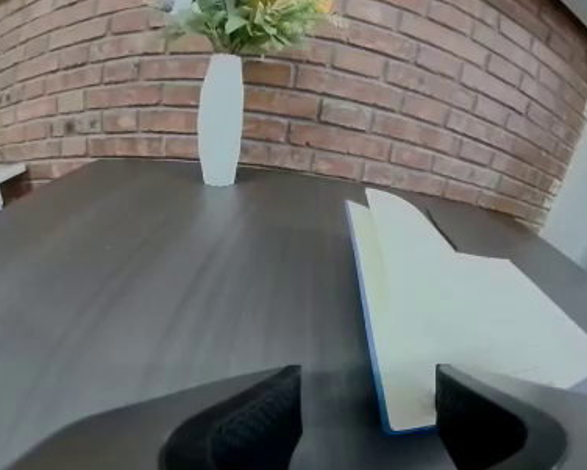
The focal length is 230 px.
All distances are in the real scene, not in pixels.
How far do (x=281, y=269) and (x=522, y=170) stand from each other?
2.472ft

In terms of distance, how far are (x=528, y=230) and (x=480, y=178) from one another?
208mm

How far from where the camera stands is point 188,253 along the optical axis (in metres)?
0.250

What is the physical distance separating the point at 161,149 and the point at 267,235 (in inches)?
17.10

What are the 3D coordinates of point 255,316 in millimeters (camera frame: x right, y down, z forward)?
(-32, 62, 183)

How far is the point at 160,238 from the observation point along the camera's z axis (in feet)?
0.896

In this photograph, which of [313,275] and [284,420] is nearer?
[284,420]

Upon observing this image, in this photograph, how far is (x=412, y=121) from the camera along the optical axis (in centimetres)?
47.7

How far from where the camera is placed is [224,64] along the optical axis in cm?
33.4

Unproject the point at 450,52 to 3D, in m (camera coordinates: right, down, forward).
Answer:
(0.318, -0.437, 0.391)

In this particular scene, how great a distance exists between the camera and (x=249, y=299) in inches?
7.83

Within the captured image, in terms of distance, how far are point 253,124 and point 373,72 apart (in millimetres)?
281

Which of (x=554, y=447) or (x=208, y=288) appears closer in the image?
(x=554, y=447)

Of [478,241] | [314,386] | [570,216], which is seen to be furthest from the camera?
[570,216]

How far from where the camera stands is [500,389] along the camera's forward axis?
4.1cm

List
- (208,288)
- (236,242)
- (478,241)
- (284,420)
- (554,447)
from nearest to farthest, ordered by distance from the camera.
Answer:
(554,447)
(284,420)
(208,288)
(236,242)
(478,241)

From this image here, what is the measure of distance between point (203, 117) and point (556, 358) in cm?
54.0

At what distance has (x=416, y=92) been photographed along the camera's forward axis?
0.448m

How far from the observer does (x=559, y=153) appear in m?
0.427

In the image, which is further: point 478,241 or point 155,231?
point 478,241

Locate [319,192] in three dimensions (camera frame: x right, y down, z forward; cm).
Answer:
(4.7, -8.1, 45.0)

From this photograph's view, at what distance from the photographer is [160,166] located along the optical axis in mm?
524

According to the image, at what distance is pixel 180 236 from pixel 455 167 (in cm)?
61.6
